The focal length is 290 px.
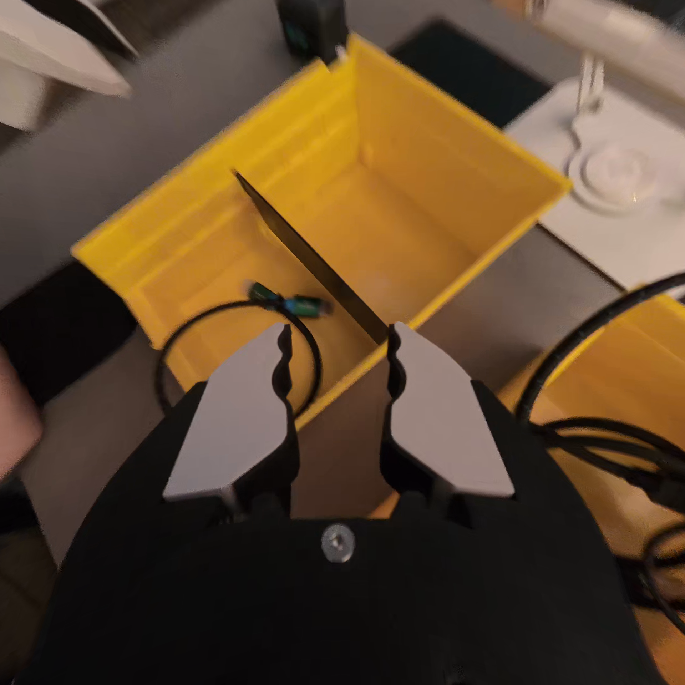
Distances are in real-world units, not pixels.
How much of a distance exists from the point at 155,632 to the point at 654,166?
44.8 centimetres

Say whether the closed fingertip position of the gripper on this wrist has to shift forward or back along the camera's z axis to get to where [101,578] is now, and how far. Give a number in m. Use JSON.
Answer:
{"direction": "back", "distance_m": 0.096}

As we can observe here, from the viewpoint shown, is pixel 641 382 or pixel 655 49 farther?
pixel 641 382

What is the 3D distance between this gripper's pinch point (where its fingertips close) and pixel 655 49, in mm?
222

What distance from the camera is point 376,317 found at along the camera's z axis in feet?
0.671

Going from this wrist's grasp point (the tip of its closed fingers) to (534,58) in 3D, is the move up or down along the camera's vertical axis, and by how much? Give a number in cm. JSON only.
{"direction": "up", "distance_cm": 32.1}

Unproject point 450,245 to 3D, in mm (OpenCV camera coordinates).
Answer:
(108, -97, 288)

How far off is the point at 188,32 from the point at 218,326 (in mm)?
461

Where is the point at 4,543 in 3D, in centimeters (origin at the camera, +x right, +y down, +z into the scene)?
(-43.1, 25.6, 36.6)

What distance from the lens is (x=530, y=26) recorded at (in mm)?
345

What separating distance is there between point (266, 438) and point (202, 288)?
283 millimetres

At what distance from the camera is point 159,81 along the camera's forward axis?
401 millimetres

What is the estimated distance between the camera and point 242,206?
273 millimetres

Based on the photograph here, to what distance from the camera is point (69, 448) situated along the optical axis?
288 millimetres

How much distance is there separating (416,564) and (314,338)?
0.795ft

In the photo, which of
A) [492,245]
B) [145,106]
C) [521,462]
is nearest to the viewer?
[521,462]

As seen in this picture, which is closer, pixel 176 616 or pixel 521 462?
pixel 176 616

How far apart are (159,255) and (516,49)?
0.462 m

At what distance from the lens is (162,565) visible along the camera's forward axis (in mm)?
47

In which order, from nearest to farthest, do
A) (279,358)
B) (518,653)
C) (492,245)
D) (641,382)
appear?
(518,653) < (279,358) < (641,382) < (492,245)

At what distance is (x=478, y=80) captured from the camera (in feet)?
1.096

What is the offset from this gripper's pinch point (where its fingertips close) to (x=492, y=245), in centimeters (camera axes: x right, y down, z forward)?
(13.6, -8.0, 11.2)

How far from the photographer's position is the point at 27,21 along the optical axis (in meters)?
0.127

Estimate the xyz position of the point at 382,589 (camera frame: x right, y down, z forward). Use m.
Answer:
(0.006, 0.038, 0.045)

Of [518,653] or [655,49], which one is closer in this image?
[518,653]

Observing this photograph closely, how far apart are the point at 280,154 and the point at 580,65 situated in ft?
1.170

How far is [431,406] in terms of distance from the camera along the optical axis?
0.083 metres
